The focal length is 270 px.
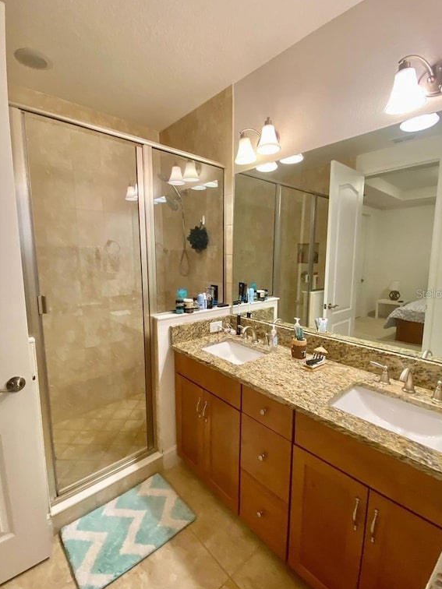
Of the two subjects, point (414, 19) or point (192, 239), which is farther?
point (192, 239)

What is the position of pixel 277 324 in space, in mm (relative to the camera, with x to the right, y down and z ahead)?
(381, 199, 1831)

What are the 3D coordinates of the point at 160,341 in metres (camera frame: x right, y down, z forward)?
(-0.39, 0.30, 1.73)

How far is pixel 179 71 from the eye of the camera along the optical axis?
171 cm

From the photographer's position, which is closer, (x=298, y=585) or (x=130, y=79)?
(x=298, y=585)

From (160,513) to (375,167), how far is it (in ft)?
7.07

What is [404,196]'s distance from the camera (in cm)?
125

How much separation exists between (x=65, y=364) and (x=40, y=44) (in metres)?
2.04

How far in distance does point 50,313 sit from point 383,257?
213 centimetres

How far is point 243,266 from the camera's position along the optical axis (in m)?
2.04

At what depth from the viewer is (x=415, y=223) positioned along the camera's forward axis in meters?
1.23

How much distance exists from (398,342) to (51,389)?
2.08m

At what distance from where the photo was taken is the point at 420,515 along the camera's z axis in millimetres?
800

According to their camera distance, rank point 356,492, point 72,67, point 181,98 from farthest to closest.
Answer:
point 181,98, point 72,67, point 356,492

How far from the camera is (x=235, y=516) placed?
5.06ft

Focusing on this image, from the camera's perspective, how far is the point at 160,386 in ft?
5.87

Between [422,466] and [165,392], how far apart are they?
141 cm

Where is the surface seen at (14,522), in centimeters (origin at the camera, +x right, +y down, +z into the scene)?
(-91, 100, 120)

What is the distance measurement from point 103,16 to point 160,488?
2.60 metres

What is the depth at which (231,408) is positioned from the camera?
55.0 inches

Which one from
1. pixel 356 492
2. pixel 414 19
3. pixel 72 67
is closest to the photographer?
pixel 356 492

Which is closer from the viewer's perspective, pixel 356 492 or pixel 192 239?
pixel 356 492

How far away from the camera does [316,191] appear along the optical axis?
1601mm
